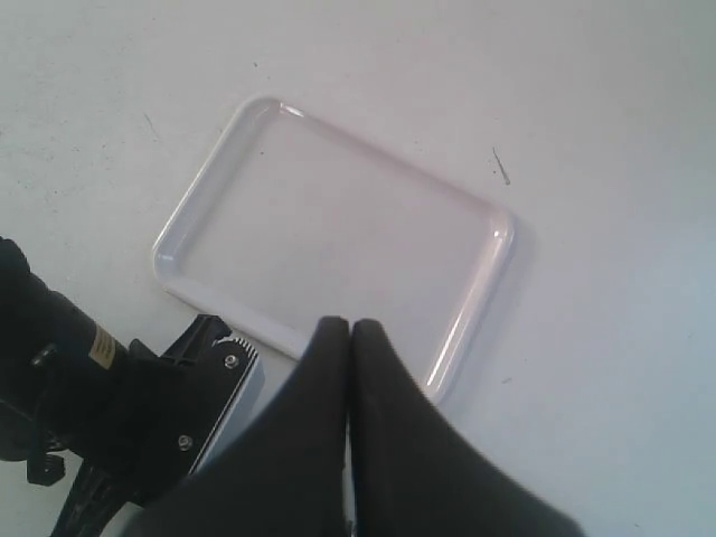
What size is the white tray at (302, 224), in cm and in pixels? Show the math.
True span ≈ 27.4 cm
Opposite edges: (193, 182), (477, 323)
Span in the image = √((477 - 193)² + (323 - 182)²) = 317 px
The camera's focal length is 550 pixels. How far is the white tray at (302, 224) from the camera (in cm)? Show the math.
Distance = focal length × true span / span in the image = 550 × 27.4 / 317 = 47.5 cm
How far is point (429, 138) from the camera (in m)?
0.502
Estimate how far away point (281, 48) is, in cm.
52.9
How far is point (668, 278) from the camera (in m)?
0.466
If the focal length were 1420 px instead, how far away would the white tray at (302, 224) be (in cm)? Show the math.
Distance = focal length × true span / span in the image = 1420 × 27.4 / 317 = 122.7 cm
